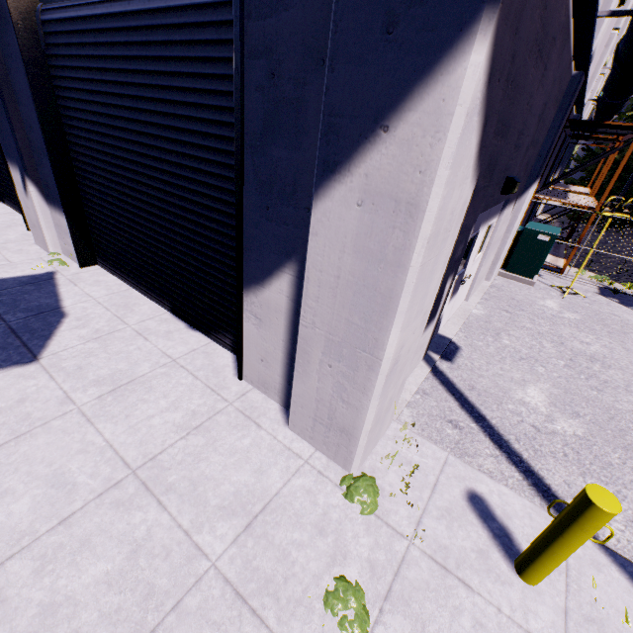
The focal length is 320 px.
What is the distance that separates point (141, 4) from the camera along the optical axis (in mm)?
3551

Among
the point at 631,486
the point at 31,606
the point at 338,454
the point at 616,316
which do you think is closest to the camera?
the point at 31,606

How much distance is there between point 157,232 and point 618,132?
1231cm

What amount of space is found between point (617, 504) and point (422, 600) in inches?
64.6

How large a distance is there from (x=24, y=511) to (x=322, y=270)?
133 inches

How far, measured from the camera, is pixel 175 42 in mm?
3436

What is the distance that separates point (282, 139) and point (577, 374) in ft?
21.6

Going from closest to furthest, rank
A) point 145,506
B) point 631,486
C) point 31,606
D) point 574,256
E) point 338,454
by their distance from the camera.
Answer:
point 31,606
point 145,506
point 338,454
point 631,486
point 574,256

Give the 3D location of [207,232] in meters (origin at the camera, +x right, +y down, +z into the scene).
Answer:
(-1.48, -1.13, 4.29)

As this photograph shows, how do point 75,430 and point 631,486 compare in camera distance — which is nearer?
point 75,430

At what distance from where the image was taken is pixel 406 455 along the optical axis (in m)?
3.76

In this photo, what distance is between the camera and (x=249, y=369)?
4328 mm

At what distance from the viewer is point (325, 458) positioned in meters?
3.60

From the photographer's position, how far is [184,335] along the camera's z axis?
5227 millimetres

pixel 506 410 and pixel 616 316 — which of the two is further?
pixel 616 316

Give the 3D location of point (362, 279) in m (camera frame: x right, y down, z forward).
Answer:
(0.36, -0.29, 2.50)

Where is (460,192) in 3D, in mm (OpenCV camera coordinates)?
(1067, -921, 2348)

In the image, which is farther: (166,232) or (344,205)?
(166,232)

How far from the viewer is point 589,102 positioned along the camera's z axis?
698 inches

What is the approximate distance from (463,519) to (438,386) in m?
2.20

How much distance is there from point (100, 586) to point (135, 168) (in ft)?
16.4

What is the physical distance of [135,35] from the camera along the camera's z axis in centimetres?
376

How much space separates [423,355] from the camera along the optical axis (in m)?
5.57
